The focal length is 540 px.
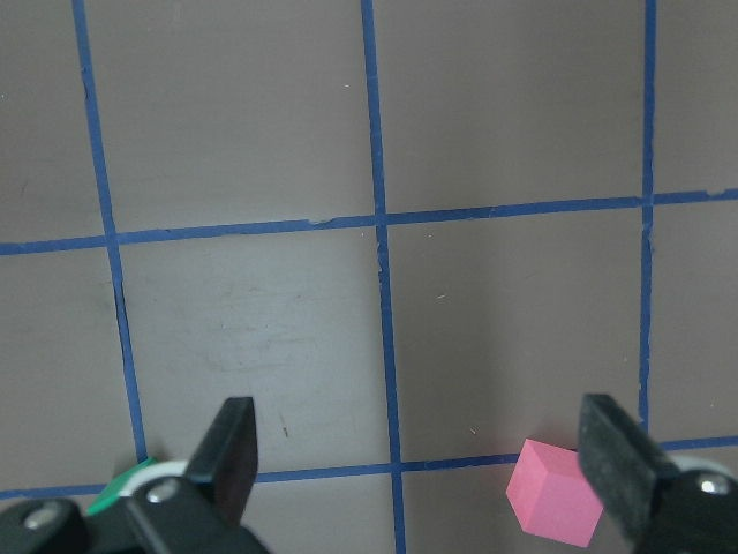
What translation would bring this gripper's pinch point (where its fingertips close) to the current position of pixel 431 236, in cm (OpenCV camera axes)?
(3.6, -7.3, 31.9)

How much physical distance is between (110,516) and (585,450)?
11.1cm

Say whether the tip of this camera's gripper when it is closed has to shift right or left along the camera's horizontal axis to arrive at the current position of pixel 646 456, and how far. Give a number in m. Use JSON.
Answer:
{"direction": "right", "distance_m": 0.043}

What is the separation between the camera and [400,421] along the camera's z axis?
1.657ft

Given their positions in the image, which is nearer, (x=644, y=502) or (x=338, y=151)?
(x=644, y=502)

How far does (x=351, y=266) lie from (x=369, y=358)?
0.087 meters

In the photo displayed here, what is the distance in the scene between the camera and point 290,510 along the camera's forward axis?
0.517 m

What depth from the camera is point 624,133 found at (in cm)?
46.8

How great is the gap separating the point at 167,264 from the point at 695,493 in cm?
45.3

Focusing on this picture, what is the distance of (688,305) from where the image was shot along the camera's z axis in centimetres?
49.5

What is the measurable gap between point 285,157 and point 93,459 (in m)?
0.333

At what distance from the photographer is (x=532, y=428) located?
1.672 ft

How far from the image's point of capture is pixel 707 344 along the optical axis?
0.501m

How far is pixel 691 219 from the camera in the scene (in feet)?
1.581

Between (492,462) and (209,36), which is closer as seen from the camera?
(209,36)

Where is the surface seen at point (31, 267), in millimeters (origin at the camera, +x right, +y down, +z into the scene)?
(-305, -7, 472)

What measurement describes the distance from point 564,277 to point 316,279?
8.79 inches

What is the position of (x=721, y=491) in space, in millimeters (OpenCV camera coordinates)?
(61, 38, 95)

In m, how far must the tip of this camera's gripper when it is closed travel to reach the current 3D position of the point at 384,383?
0.345

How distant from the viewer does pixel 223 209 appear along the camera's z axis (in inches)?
18.47

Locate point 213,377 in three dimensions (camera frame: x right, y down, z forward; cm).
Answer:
(-15.1, 9.4, 49.3)

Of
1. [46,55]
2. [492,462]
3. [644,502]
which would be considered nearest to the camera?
[644,502]

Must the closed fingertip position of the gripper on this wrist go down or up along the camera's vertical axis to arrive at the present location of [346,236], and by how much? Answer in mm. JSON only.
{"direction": "up", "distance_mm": 73}

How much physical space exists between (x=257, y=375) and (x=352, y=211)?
0.173 m

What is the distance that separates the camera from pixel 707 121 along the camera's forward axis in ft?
1.537

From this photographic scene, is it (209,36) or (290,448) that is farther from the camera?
(290,448)

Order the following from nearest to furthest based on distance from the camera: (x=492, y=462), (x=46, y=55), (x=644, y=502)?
(x=644, y=502), (x=46, y=55), (x=492, y=462)
